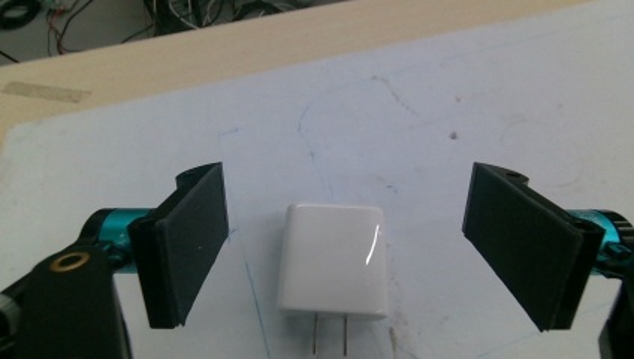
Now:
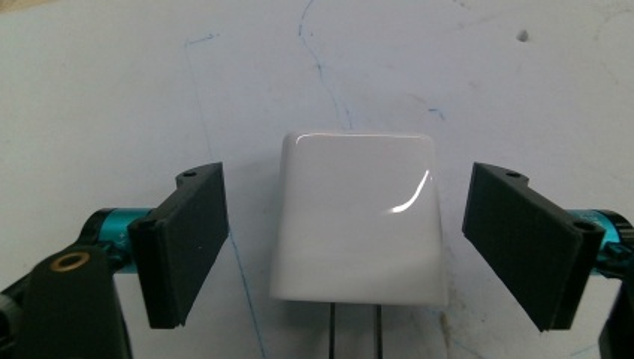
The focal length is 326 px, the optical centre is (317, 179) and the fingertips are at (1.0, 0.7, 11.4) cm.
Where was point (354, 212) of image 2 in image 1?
[331, 255]
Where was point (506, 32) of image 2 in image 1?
[441, 132]
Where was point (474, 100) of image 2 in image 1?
[418, 180]
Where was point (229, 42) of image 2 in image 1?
[249, 134]
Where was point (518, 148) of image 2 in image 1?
[447, 215]
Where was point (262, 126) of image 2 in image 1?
[271, 194]
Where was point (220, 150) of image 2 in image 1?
[241, 210]
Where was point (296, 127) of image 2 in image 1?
[296, 197]
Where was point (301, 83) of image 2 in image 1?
[299, 165]
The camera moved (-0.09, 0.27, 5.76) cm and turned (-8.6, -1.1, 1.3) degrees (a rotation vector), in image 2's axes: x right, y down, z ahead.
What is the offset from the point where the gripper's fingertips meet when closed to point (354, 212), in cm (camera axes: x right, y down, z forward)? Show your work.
In image 1: (331, 255)
Lens distortion: small
With the camera's turn undone = (331, 255) rotated by (8.6, 1.1, -1.3) degrees = (338, 204)
Shift in x = 338 − 354 = -16 px
Pixels from centre = 338 − 317 = 21 px
Depth = (focal length × move right − pixels from centre × move ahead) / shift = (326 × (-0.09) − 21 × 5.76) / (-16) = (-29.34 − 120.96) / (-16) = -150.3 / (-16) = 9.4 cm
Right of the camera = (x − centre x) × depth / focal length = (354 − 317) × 9.4 / 326 = 1.1 cm
Down from the camera = (y − centre y) × depth / focal length = (212 − 179) × 9.4 / 326 = 1.0 cm
From the fingertips = (right, down, depth) − fingertips = (1.1, 1.0, 9.4) − (1.0, 0.7, 11.4) = (0.1, 0.3, -2.0) cm
Between the fingers? yes
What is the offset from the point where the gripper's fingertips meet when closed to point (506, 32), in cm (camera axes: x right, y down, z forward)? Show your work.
In image 1: (441, 132)
Lens distortion: small
With the camera's turn undone = (441, 132) rotated by (8.6, 1.1, -1.3) degrees = (451, 77)
Shift in x = 451 − 506 = -55 px
Pixels from centre = 451 − 317 = 134 px
Depth = (focal length × move right − pixels from centre × move ahead) / shift = (326 × (-0.09) − 134 × 5.76) / (-55) = (-29.34 − 771.84) / (-55) = -801.18 / (-55) = 14.6 cm
Right of the camera ≈ 8.6 cm
Down from the camera ≈ -6.7 cm
From the fingertips = (right, down, depth) − fingertips = (8.6, -6.7, 14.6) − (1.0, 0.7, 11.4) = (7.6, -7.4, 3.2) cm
Between the fingers? no
